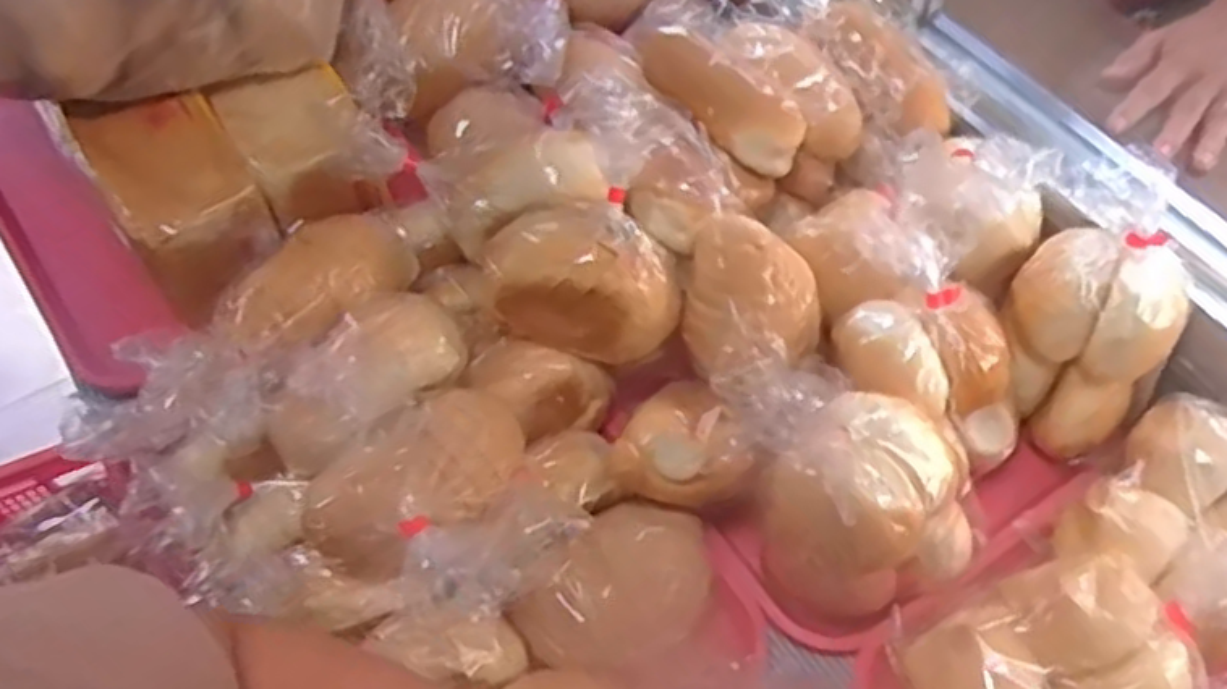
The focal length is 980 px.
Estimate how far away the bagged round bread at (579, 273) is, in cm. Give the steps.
Endpoints: (486, 286), (679, 287)
Physical span ≈ 12.1 cm
Apparent span = √((679 - 486)² + (287 - 286)²) = 193 px
Distance from the camera = focal length × physical span / apparent span = 980 × 12.1 / 193 = 61.4 cm
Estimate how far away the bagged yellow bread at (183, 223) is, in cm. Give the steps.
Endpoints: (63, 103), (203, 323)
Physical span ≈ 19.0 cm
Apparent span = √((203 - 63)² + (323 - 103)²) = 261 px
Distance from the camera = focal length × physical span / apparent span = 980 × 19.0 / 261 = 71.3 cm
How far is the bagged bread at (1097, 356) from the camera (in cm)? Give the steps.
Endpoints: (1071, 228), (1071, 459)
Physical span ≈ 14.7 cm
Apparent span = 459 - 228 = 231 px
Distance from the camera = focal length × physical span / apparent span = 980 × 14.7 / 231 = 62.4 cm
